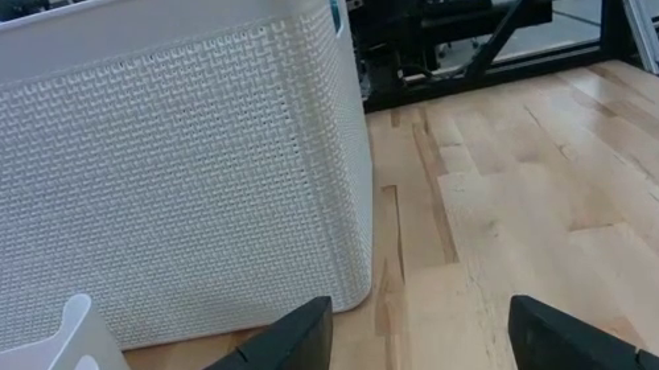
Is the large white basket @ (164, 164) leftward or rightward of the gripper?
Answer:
Left, that's it.
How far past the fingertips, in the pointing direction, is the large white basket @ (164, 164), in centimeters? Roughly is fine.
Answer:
15 centimeters along the approach axis.
